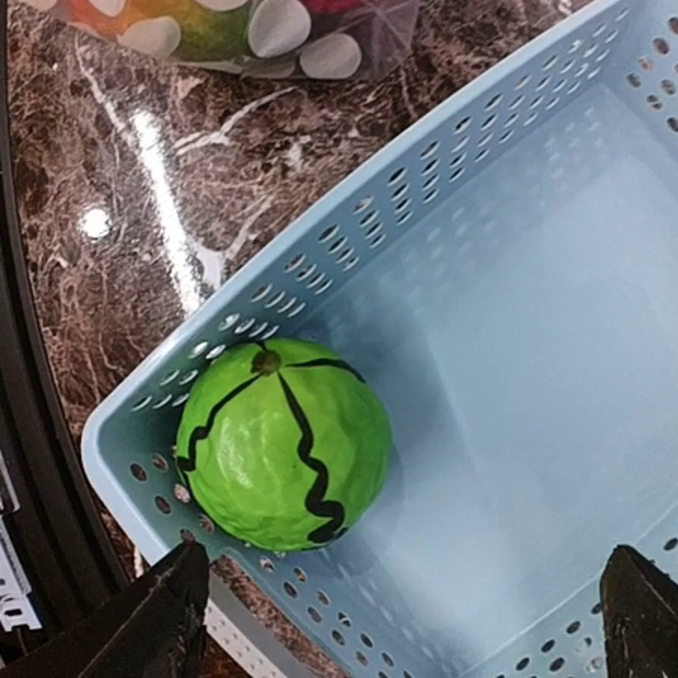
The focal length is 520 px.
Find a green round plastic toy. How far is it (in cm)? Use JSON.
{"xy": [284, 448], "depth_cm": 15.1}
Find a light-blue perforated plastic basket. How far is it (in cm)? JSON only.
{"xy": [615, 347], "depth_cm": 23.0}
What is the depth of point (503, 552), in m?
0.224
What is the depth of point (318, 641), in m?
0.176
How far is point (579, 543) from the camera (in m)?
0.224
